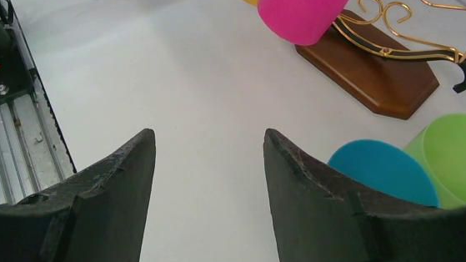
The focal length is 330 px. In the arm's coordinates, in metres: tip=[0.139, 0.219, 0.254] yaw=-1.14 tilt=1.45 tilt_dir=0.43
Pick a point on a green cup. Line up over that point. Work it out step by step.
Green cup: at (444, 148)
Where the gripper would land: (207, 232)
Gap right in the picture ≈ 0.209 m
Gap up in the picture ≈ 0.047 m
Picture right, in the arm's axes = (cos(yaw), sin(yaw)) = (cos(-1.14), sin(-1.14)) = (0.418, -0.909)
Picture up, in the arm's axes = (-sin(yaw), cos(yaw)) = (0.909, 0.418)
Move = gap right × picture right + gap up × picture up = 0.209 × (0.418, -0.909) + 0.047 × (0.909, 0.418) = (0.130, -0.170) m
Goal = tip + move = (0.139, 0.219) + (0.130, -0.170) = (0.269, 0.049) m
Length of the move = √(0.130² + (-0.170)²) = 0.214 m
Lined up before moving (within 0.02 m)? 0.214 ≥ 0.02, so no
